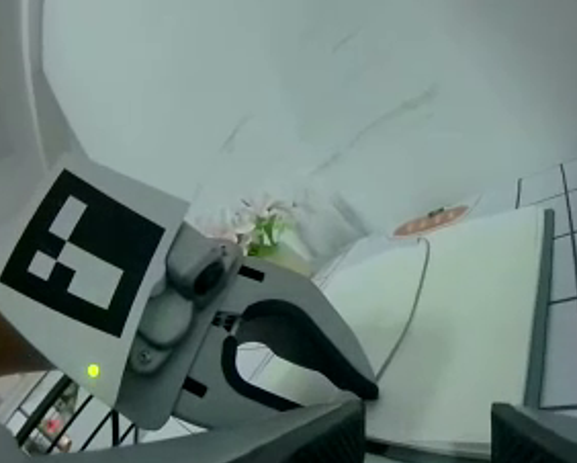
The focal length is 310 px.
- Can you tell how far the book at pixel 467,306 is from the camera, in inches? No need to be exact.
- ~7 inches
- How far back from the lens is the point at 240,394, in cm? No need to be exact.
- ~15 centimetres
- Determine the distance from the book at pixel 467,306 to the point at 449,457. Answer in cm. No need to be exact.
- ~11 centimetres
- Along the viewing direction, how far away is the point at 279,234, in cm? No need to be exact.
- ~51 centimetres
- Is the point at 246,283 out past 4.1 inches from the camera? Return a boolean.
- true
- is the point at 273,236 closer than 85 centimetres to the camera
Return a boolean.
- true
